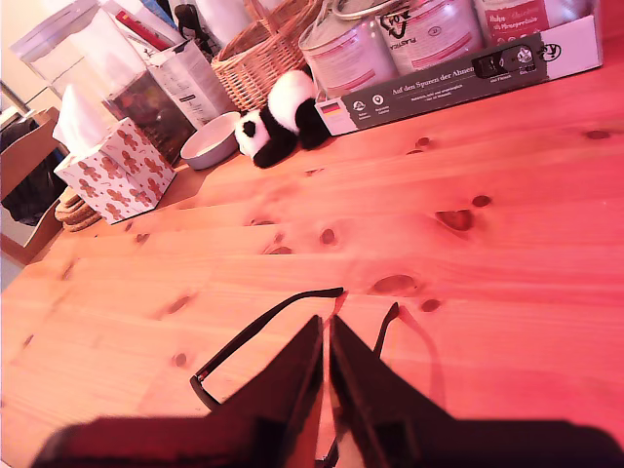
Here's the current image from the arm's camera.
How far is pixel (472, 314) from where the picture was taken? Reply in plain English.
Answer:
Somewhere near 31.2 cm.
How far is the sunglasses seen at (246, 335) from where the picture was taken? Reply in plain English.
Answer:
Somewhere near 41.4 cm.
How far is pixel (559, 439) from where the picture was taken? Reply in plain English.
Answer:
Somewhere near 5.4 cm.
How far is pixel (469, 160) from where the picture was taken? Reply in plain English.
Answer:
Somewhere near 42.8 cm.
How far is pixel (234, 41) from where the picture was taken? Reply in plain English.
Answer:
Somewhere near 74.7 cm.
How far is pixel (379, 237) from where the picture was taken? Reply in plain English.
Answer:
Somewhere near 41.6 cm.
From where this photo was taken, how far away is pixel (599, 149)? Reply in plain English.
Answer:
About 35.8 cm.
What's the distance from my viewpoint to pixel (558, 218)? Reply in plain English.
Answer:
I'd estimate 33.2 cm.
